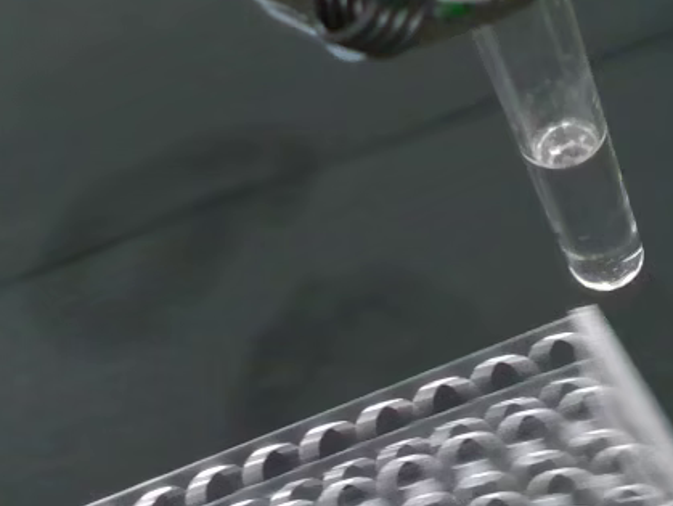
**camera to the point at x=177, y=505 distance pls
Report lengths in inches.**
16.0 in

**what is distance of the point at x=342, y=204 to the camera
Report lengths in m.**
0.547 m

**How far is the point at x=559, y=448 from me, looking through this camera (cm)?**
42.4 cm

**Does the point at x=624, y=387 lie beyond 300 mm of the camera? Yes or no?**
yes

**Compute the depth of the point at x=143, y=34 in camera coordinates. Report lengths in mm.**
686 mm

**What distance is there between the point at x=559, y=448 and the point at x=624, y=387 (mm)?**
40 mm

